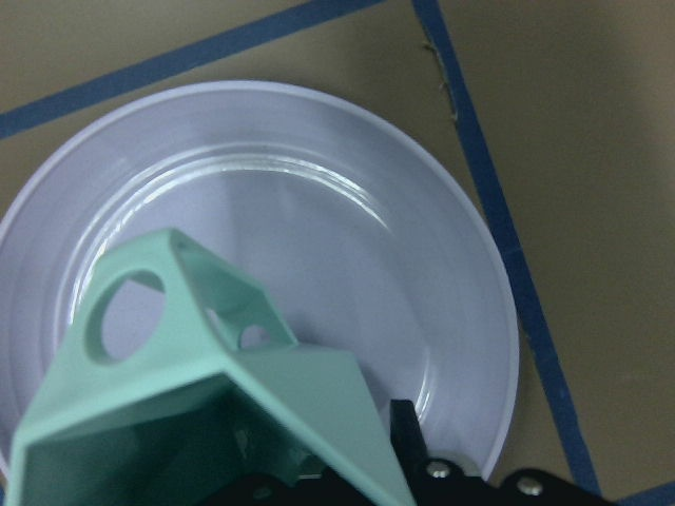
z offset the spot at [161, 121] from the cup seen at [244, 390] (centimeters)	8.6
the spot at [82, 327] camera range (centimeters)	11.5
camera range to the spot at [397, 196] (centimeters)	18.9
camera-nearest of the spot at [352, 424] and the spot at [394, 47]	spot at [352, 424]
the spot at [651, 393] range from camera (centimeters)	20.8
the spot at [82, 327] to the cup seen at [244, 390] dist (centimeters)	4.7
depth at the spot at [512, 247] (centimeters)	20.3
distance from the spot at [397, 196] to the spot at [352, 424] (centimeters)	9.4
